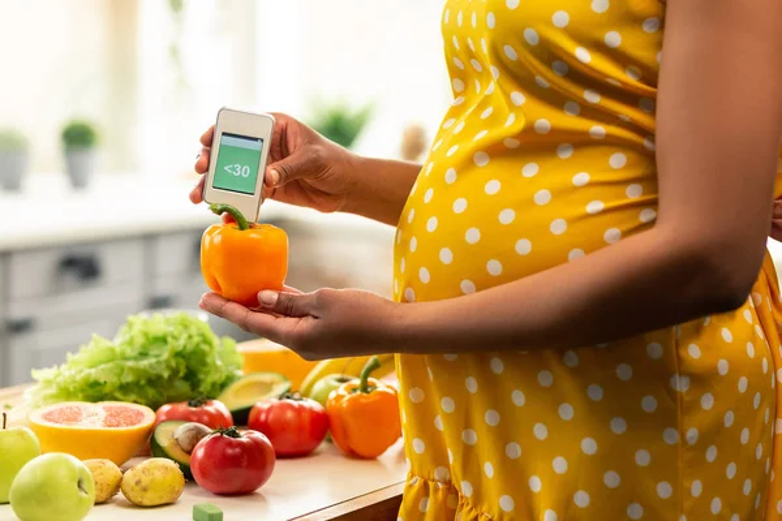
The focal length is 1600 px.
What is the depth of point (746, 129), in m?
1.06
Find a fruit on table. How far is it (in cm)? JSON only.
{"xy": [93, 429], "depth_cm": 151.2}
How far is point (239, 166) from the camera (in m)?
1.35
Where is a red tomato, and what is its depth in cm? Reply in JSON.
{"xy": [232, 461], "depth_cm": 145.3}
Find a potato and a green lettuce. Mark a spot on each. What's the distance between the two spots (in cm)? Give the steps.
Potato: at (154, 482), depth ≈ 143.1 cm
Green lettuce: at (145, 365), depth ≈ 165.1 cm
Offset across the image ≈ 10.0 cm
Depth offset = 165.1 − 143.1 = 22.0 cm
Total distance = √(offset across the image² + depth offset²) = √(10.0² + 22.0²) = 24.2 cm
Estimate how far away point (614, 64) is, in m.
1.14
